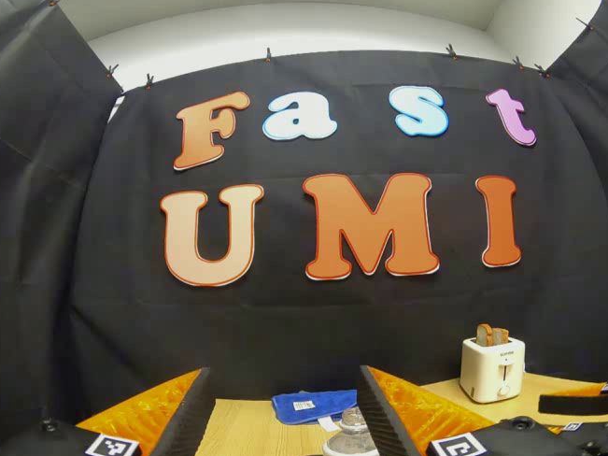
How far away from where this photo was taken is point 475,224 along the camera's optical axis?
78.0cm

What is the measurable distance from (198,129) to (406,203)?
2.552 feet

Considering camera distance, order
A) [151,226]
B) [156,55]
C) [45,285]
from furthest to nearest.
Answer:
[156,55], [151,226], [45,285]

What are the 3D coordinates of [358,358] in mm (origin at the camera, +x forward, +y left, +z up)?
(720, -150, -392)

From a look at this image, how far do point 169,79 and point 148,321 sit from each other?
1.23 meters

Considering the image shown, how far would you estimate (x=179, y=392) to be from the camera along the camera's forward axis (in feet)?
0.35

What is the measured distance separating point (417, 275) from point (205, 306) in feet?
1.90

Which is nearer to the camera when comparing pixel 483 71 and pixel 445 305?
pixel 445 305

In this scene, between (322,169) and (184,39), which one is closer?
(322,169)

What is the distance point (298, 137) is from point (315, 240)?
0.40 metres

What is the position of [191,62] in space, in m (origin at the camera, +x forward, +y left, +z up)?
(1.327, 0.594, 1.053)

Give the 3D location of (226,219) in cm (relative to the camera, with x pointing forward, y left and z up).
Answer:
(82.8, 22.0, 3.0)

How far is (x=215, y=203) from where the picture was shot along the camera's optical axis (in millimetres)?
851

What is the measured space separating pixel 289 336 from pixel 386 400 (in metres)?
0.67

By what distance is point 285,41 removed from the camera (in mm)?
1359

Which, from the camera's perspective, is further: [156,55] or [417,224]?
[156,55]

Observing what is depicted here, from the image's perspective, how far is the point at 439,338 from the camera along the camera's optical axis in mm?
717

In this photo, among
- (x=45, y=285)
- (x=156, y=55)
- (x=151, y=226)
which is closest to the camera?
(x=45, y=285)

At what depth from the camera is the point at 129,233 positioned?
827mm

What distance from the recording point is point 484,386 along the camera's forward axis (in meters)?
0.51

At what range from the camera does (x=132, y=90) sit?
45.45 inches

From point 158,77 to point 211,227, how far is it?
3.884 ft

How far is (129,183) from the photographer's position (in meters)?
0.89
